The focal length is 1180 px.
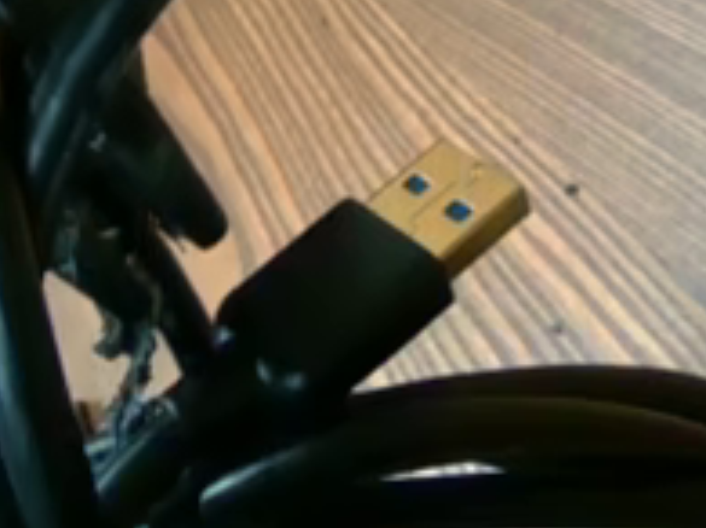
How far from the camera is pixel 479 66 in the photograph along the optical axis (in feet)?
1.31

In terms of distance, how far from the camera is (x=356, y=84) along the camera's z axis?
17.90 inches

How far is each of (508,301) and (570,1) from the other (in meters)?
0.10

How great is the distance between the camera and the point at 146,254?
112mm

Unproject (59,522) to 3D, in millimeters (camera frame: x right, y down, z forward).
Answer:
(-21, 19, 84)

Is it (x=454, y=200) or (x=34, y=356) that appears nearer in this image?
(x=34, y=356)

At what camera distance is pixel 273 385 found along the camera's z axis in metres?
0.11

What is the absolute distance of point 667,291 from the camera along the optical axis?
0.32 m

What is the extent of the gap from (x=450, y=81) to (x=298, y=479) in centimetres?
31.9

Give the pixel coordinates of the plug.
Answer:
(400, 215)

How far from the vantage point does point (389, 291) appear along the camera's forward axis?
4.34 inches

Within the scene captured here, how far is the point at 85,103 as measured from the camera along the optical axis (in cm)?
9.5

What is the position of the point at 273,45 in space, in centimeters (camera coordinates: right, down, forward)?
(-3.6, -9.7, 51.4)

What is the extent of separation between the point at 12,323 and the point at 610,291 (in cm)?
26.6

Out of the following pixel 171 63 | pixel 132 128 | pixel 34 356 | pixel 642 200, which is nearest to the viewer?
pixel 34 356

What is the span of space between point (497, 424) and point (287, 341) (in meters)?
0.02

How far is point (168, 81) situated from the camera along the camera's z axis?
58.8cm
